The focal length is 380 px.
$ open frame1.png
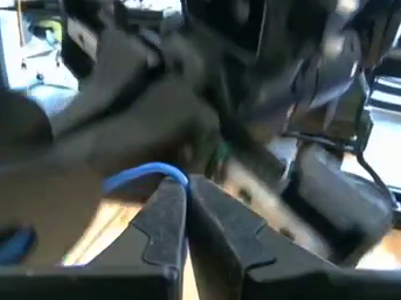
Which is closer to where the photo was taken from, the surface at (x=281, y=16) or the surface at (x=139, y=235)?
surface at (x=139, y=235)
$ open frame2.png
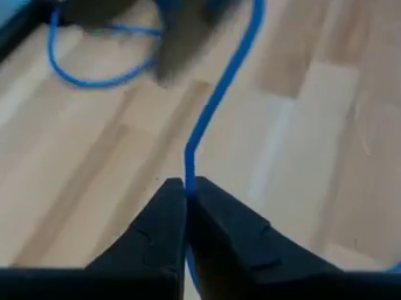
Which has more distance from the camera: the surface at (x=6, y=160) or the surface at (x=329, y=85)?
surface at (x=329, y=85)
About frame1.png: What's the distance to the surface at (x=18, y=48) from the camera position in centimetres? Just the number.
339.2
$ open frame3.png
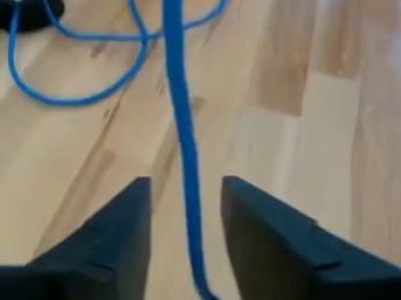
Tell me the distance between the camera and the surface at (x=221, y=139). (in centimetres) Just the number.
27.2
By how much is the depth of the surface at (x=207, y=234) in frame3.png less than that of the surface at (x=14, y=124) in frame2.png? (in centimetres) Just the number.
7.6
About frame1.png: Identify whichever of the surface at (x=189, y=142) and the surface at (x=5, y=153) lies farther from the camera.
surface at (x=189, y=142)
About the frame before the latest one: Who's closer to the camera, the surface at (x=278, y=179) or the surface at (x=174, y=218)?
surface at (x=174, y=218)
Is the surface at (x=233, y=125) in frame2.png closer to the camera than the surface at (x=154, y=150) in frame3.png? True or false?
false
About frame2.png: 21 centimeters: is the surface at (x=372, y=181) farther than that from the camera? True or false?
true
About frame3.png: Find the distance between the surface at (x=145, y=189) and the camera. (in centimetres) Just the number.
9.6
